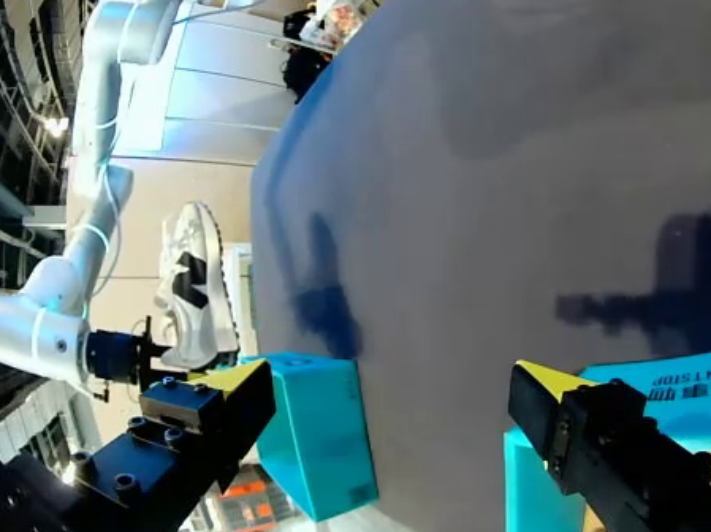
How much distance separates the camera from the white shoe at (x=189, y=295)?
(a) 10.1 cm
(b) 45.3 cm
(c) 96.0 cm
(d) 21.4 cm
(b) 45.3 cm
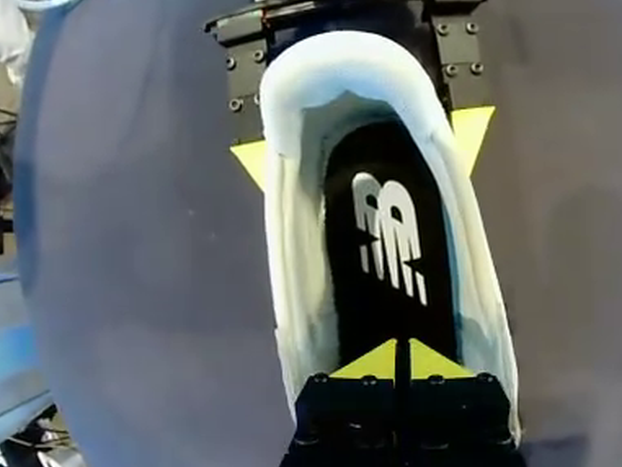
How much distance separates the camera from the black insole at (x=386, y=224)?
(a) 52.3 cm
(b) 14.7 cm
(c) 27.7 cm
(b) 14.7 cm
